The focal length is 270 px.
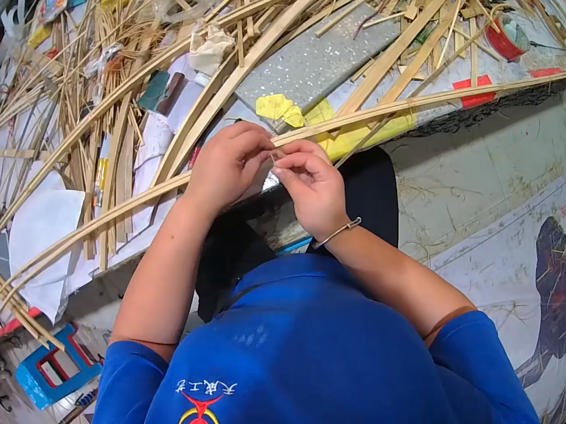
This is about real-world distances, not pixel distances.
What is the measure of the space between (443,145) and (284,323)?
116.8 cm

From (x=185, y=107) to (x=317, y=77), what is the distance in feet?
0.67

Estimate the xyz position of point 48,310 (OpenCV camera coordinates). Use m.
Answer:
(-0.496, 0.197, 0.383)

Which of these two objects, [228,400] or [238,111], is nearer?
[228,400]

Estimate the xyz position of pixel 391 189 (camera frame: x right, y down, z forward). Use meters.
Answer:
(0.255, -0.057, 0.605)

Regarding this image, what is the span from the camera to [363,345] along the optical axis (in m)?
0.20

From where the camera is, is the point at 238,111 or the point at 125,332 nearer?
the point at 125,332

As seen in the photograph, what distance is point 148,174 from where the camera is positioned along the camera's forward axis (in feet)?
1.25

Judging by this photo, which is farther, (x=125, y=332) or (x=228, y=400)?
(x=125, y=332)

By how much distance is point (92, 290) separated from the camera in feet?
3.76

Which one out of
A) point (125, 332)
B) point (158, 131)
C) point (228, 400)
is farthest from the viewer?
point (158, 131)

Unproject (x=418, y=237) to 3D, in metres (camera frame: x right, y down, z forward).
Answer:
(0.593, 0.100, 1.078)

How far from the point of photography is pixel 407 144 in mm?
1074

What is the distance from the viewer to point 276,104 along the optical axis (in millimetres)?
367

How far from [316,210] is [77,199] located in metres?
0.40

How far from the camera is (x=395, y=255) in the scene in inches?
12.19

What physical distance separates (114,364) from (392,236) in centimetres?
57.1

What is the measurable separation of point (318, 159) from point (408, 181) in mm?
914

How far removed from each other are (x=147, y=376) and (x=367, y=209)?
544mm

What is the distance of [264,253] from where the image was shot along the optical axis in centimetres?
62.6

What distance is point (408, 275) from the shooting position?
295 mm

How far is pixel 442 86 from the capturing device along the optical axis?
0.38 meters

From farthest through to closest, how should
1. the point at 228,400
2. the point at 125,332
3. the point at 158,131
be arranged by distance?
the point at 158,131 → the point at 125,332 → the point at 228,400
